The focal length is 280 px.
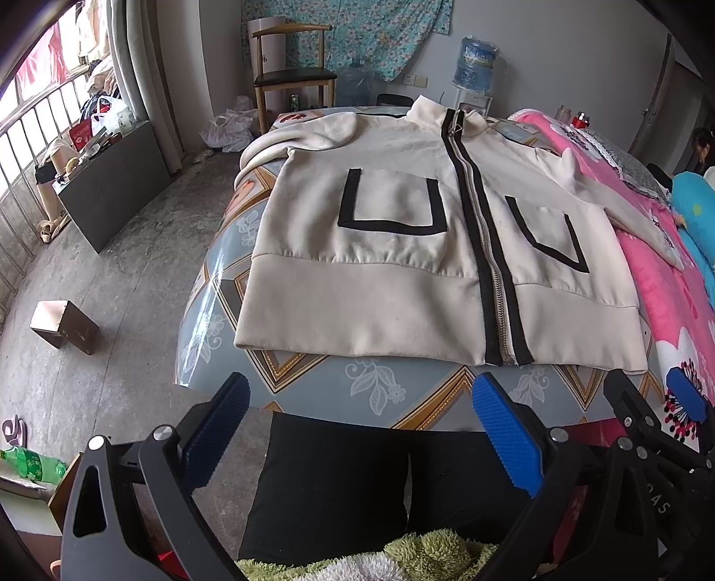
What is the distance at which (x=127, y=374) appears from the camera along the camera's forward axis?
61.2 centimetres

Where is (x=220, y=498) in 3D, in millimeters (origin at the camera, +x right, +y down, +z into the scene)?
(-336, 487, 484)

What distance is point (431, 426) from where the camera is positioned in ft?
0.61

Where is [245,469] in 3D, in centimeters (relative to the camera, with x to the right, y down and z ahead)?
(-27.3, 41.0, 53.6)

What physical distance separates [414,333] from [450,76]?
7.060ft

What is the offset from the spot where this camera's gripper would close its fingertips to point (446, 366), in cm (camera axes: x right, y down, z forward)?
(6.9, 1.6, 7.1)

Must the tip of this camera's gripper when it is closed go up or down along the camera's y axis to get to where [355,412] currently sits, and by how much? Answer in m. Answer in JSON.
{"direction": "down", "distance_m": 0.046}

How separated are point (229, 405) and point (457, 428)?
166mm

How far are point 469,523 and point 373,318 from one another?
235 mm

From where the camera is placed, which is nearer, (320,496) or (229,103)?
(320,496)

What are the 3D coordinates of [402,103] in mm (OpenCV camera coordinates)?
(287, -1268, 1411)

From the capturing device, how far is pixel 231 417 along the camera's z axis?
3.44 inches

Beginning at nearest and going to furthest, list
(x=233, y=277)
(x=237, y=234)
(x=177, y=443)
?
(x=177, y=443) < (x=233, y=277) < (x=237, y=234)

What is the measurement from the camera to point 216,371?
197 millimetres

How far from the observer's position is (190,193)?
3.569 ft

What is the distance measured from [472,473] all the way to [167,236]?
123.6 cm

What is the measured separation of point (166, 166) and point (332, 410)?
5.214 feet

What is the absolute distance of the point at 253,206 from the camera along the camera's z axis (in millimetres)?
297

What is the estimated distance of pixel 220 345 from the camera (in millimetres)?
205

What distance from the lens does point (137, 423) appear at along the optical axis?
1.769 feet

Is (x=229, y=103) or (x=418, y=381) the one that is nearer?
(x=418, y=381)

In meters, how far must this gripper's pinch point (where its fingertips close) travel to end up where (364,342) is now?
0.07

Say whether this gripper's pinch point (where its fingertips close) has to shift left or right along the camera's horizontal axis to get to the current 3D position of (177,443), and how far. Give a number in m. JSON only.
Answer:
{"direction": "left", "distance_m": 0.053}

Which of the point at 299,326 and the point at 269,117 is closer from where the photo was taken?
the point at 299,326

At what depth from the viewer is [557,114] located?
819mm

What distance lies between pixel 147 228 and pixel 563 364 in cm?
143.0

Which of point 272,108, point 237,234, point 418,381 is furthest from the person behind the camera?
point 272,108
